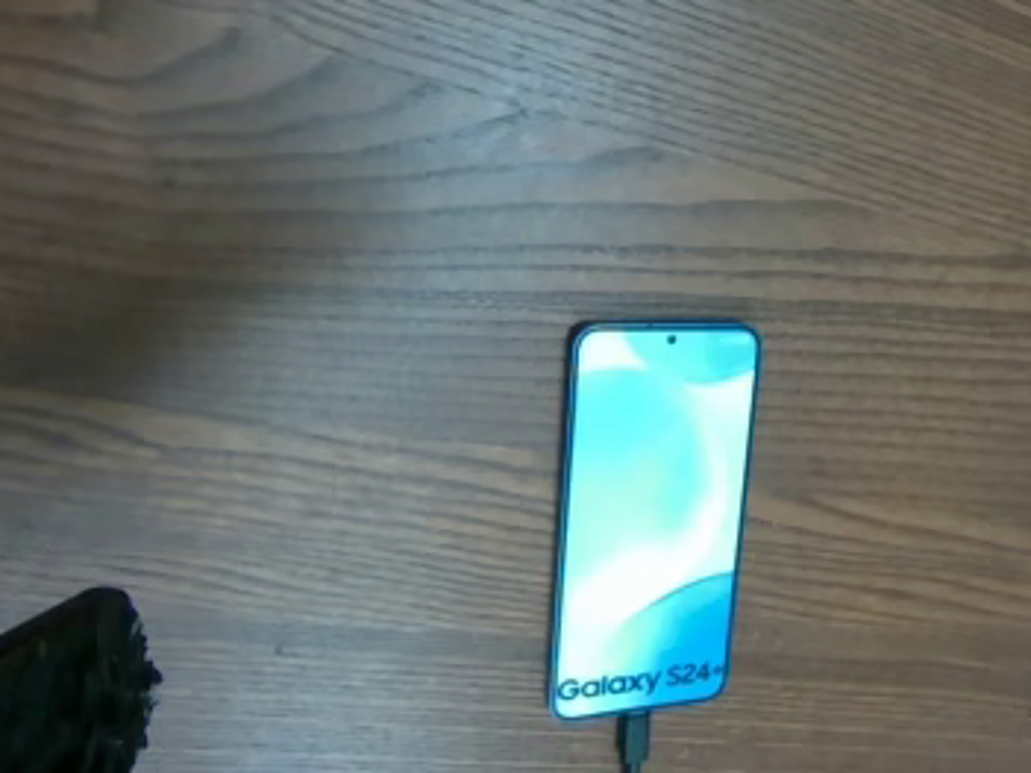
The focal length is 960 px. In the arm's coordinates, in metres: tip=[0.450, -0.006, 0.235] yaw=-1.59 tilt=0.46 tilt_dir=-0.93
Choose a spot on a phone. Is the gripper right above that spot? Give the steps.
Phone: at (662, 377)
Where the gripper would land: (348, 282)
Gap right in the image ≈ 0.111 m
Gap up in the image ≈ -0.040 m
Image right, in the arm's axes = (cos(yaw), sin(yaw)) = (cos(-1.59), sin(-1.59)) = (-0.019, -1.000)
Image up, in the arm's axes = (-sin(yaw), cos(yaw)) = (1.000, -0.019)
Move = gap right × image right + gap up × image up = 0.111 × (-0.019, -1.000) + (-0.040) × (1.000, -0.019) = (-0.042, -0.110) m
Target = tip + move = (0.450, -0.006) + (-0.042, -0.110) = (0.408, -0.116) m
Distance to move = √((-0.042)² + (-0.110)²) = 0.118 m
Lined up (within 0.02 m)? 0.118 ≥ 0.02, so no
